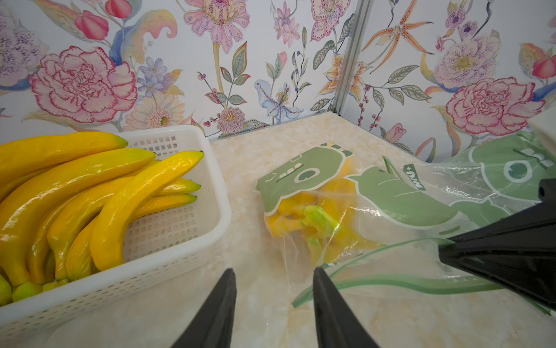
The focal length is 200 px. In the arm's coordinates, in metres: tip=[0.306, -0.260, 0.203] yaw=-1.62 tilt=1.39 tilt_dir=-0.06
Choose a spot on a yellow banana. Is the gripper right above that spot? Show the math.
Yellow banana: at (51, 187)
Spot straight below the gripper: below the image
Error right in the image ≈ -0.264 m
Error up in the image ≈ 0.127 m
Image right, in the arm's axes = (cos(yaw), sin(yaw)) = (cos(-1.62), sin(-1.62)) = (-0.049, -0.999)
Image up, in the arm's axes = (-sin(yaw), cos(yaw)) = (0.999, -0.049)
Move = error right × image right + error up × image up = -0.264 × (-0.049, -0.999) + 0.127 × (0.999, -0.049) = (0.140, 0.258) m
Target = tip + move = (0.306, -0.260) + (0.140, 0.258) = (0.446, -0.002) m
Distance to move = √(0.140² + 0.258²) = 0.294 m
Lined up (within 0.02 m)? 0.294 ≥ 0.02, so no
